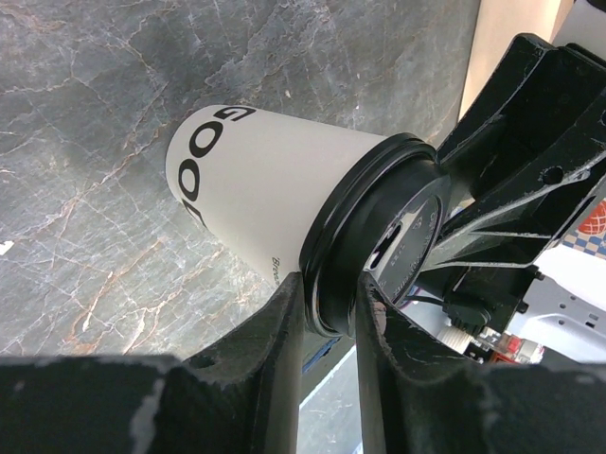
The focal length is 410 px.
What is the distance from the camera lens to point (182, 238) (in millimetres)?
237

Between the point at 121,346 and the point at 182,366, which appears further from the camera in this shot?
the point at 121,346

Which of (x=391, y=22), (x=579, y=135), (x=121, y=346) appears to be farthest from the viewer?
(x=391, y=22)

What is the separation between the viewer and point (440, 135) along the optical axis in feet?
1.498

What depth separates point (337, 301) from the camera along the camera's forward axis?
143 mm

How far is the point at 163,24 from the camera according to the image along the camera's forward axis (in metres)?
0.179

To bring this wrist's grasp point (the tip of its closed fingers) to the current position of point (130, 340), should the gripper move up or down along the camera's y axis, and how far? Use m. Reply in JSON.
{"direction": "down", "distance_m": 0.045}

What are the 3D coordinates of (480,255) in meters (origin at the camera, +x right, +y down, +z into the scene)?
(0.098, 0.016, 0.219)

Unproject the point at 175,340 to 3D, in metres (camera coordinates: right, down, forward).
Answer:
(-0.081, 0.072, 0.267)

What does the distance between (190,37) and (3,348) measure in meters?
0.161

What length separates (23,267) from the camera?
17.9cm

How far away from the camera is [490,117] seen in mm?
206

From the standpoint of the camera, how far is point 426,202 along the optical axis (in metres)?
0.151

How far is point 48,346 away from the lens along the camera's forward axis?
203 millimetres

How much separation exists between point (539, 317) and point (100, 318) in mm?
402

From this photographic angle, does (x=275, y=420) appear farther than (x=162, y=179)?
No

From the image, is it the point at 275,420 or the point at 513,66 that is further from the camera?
the point at 513,66

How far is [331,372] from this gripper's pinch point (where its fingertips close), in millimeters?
378

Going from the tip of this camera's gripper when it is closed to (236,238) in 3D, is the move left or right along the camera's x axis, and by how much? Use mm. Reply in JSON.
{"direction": "left", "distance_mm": 37}

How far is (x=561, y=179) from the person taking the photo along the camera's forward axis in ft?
0.582

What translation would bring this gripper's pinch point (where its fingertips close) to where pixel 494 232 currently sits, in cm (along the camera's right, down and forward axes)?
(8.8, -1.6, 5.3)

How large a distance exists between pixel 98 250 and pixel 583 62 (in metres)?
0.245

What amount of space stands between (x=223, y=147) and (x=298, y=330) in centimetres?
10.0

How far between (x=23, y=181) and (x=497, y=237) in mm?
221

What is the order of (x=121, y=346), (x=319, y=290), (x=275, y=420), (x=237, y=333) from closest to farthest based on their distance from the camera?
(x=275, y=420) → (x=237, y=333) → (x=319, y=290) → (x=121, y=346)

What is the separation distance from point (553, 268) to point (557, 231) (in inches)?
11.64

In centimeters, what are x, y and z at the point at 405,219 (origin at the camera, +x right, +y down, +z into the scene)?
(3.8, -0.3, 14.7)
